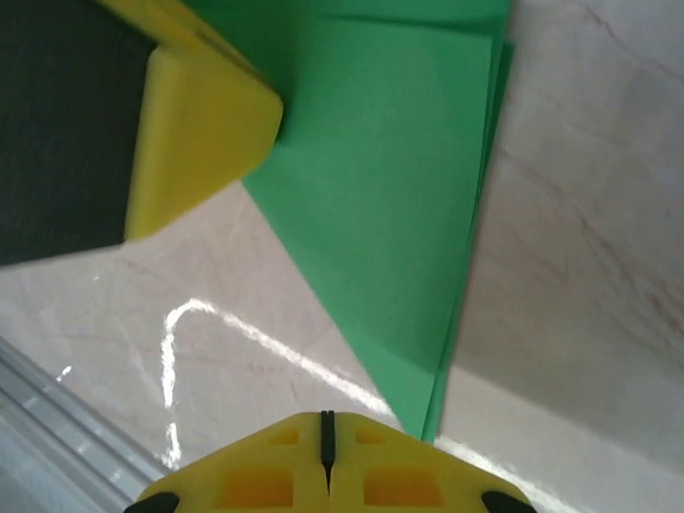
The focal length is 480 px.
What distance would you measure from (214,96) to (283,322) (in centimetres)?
6.8

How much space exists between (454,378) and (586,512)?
3.9cm

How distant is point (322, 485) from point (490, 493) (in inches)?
0.86

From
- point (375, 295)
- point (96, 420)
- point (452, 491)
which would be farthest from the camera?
point (96, 420)

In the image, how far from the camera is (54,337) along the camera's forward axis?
213 millimetres

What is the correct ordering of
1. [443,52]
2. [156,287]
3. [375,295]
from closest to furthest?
[443,52], [375,295], [156,287]

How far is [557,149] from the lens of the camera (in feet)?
0.269

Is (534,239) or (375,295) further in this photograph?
(375,295)

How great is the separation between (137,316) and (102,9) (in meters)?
0.126

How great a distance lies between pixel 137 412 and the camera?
0.645ft

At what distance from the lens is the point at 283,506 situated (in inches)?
2.84

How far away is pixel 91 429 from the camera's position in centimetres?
22.9

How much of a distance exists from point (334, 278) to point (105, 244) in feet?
0.172

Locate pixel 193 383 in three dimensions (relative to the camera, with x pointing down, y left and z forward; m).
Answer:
(0.044, 0.052, 0.166)

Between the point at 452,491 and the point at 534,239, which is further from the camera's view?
the point at 534,239

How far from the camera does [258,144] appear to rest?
0.332 feet

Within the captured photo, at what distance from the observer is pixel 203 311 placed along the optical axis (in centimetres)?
14.8

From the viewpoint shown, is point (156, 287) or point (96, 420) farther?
point (96, 420)

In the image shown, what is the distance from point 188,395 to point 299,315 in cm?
7.0

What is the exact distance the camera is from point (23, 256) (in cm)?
7.9

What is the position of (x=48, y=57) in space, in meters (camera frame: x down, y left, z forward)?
(-0.027, 0.039, 0.063)

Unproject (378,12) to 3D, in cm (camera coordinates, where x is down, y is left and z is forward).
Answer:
(-4.4, -0.7, 8.8)

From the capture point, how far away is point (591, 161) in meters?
0.080
